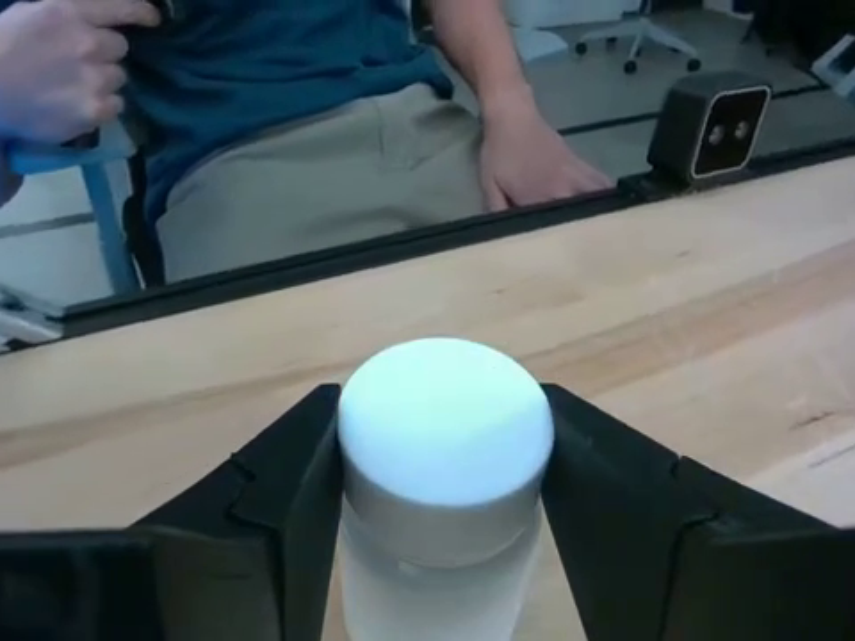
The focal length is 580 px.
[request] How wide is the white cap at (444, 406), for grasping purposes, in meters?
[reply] 0.031m
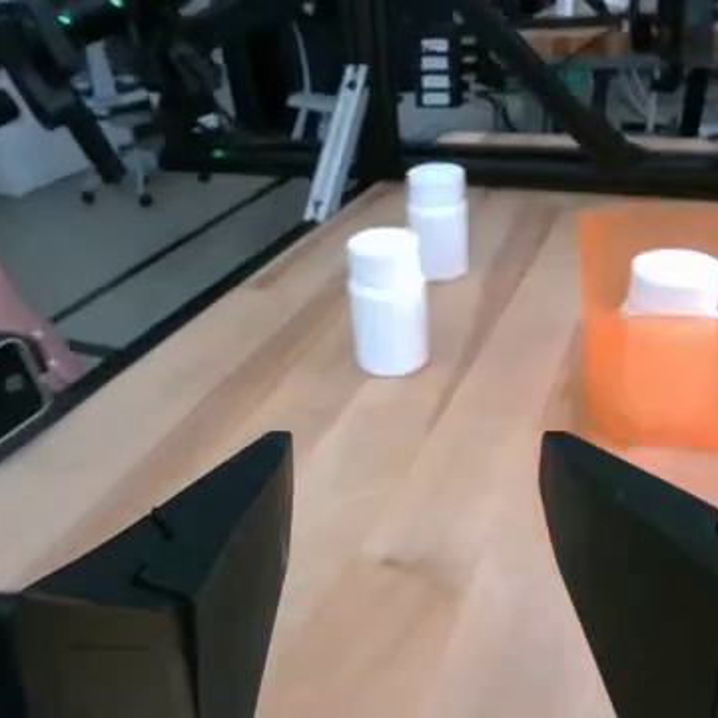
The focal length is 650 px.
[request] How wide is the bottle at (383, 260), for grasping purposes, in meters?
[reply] 0.037m
